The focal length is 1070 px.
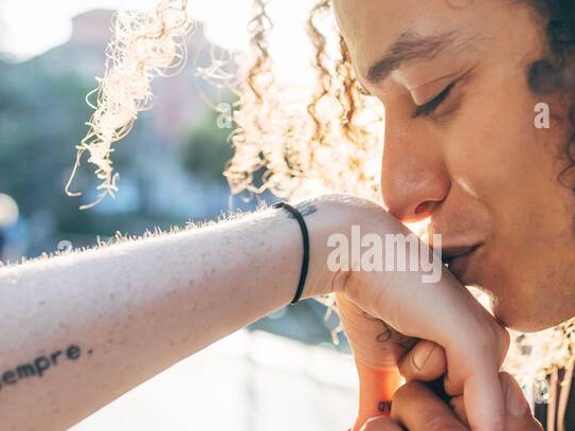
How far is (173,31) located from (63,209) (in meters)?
54.3

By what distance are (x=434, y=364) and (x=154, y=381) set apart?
14.4 metres

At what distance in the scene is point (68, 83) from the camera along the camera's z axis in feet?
199

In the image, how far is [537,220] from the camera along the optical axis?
2219mm

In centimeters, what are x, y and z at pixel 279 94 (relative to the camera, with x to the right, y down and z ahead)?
(-2, -35, 323)

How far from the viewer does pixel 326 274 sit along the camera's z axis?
6.94 ft

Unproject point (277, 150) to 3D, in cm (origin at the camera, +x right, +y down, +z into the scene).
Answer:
(-3, -19, 326)

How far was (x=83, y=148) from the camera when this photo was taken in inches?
116

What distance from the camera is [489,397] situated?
211 centimetres

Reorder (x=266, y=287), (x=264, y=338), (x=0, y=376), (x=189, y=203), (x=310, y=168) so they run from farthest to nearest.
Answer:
(x=189, y=203), (x=264, y=338), (x=310, y=168), (x=266, y=287), (x=0, y=376)

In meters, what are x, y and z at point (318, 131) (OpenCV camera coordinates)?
(0.09, -0.24, 3.14)

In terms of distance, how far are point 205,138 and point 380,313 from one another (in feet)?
161

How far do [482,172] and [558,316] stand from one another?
14.4 inches

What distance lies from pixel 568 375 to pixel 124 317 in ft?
4.19

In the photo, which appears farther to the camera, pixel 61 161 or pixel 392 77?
pixel 61 161

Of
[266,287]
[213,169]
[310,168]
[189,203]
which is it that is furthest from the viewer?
[189,203]

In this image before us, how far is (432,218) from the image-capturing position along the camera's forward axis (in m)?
2.31

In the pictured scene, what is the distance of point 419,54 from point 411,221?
0.37m

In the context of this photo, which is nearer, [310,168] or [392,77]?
[392,77]

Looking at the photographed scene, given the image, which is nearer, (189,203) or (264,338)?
(264,338)

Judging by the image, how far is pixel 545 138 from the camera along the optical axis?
7.18 feet

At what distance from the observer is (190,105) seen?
6455cm

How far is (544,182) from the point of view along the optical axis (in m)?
2.19
